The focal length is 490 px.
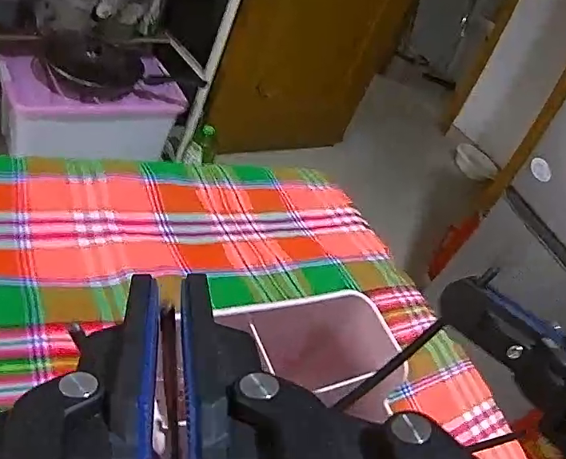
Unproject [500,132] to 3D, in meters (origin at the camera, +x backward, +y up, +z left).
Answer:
(-2.806, 0.545, -1.373)

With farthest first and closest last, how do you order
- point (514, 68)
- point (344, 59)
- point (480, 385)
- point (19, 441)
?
point (514, 68) > point (344, 59) > point (480, 385) > point (19, 441)

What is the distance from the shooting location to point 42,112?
1130mm

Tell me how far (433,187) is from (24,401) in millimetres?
2493

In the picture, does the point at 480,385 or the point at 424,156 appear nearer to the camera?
the point at 480,385

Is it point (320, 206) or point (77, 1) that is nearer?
point (320, 206)

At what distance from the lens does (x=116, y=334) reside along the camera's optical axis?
0.313 ft

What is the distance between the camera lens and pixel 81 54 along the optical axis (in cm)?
120.7

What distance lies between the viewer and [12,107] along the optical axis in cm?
111.0

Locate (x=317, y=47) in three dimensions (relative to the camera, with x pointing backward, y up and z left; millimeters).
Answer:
(-1735, 664, -146)

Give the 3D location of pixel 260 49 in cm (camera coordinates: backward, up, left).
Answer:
(-157.0, 60.1, 6.3)

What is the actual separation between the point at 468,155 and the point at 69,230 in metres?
2.730

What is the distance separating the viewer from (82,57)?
120.5cm

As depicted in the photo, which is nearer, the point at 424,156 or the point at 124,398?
the point at 124,398

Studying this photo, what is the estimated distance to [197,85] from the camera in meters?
1.452

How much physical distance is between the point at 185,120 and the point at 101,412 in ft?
5.017

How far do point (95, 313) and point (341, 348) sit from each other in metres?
0.184

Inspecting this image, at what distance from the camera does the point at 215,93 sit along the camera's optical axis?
5.237 ft

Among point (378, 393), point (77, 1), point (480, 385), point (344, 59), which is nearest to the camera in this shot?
point (378, 393)

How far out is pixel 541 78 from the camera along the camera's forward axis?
2.516m

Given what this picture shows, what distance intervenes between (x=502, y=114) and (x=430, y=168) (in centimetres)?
68.7

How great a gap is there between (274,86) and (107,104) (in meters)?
0.697

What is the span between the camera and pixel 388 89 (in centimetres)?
323.6
